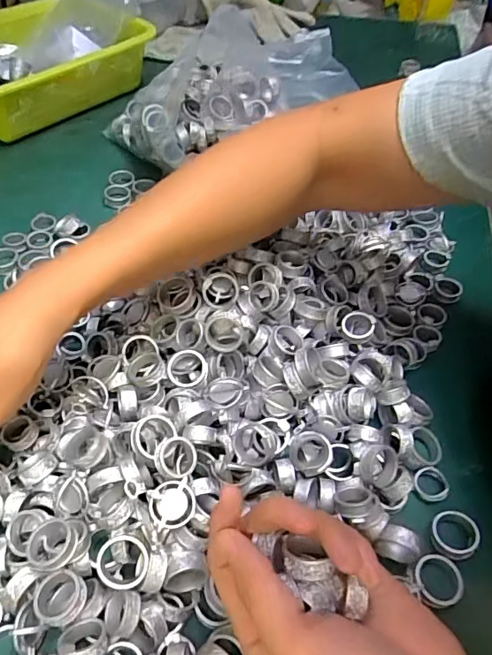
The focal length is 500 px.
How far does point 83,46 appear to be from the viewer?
0.650 meters

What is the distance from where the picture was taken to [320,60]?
745mm

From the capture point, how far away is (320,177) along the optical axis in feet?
1.085

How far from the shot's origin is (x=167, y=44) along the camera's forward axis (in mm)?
764

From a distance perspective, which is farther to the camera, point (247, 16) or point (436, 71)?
point (247, 16)

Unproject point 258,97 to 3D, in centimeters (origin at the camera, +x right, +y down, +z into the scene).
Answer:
(1.2, -23.2, 52.0)

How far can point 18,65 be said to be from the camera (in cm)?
59.6

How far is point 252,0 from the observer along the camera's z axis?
0.797 m

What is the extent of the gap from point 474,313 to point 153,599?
349 millimetres

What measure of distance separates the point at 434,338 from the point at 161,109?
32.9cm

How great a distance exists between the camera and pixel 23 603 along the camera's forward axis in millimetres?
249

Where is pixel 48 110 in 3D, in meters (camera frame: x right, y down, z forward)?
(-0.246, -0.266, 0.621)

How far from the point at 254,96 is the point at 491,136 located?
0.312 metres

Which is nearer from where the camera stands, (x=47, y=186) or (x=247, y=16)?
(x=47, y=186)

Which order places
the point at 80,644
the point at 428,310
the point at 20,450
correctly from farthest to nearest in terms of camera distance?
the point at 428,310 > the point at 20,450 > the point at 80,644

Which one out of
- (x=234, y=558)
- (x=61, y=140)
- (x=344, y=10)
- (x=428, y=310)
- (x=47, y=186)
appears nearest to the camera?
(x=234, y=558)

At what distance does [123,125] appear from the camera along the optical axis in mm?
579

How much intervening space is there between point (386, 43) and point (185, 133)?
0.543 m

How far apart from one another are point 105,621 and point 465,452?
26.0cm

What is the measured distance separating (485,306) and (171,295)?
277mm

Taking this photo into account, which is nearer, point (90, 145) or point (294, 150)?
point (294, 150)

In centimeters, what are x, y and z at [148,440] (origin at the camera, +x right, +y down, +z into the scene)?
(-6.1, 7.1, 30.4)

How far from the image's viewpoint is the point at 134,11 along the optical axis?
0.770 meters
